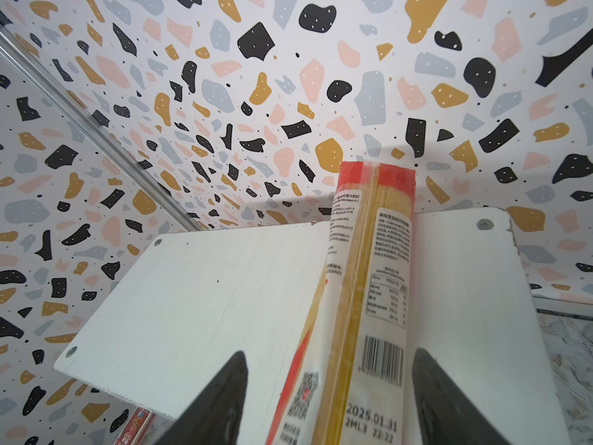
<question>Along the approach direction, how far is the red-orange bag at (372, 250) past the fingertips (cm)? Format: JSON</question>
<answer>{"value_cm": 10.5}</answer>
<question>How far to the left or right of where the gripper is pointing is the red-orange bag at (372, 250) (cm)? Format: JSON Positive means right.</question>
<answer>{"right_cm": 3.3}</answer>
